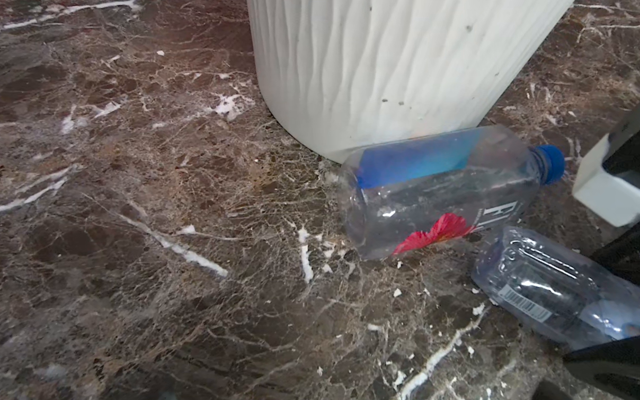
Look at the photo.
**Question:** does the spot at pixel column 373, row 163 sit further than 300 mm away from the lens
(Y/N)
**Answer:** N

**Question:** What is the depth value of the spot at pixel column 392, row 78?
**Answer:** 21.2 cm

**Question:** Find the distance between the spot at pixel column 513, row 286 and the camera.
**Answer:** 21.4 cm

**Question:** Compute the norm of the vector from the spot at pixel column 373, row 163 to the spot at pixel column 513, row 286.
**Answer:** 11.4 cm

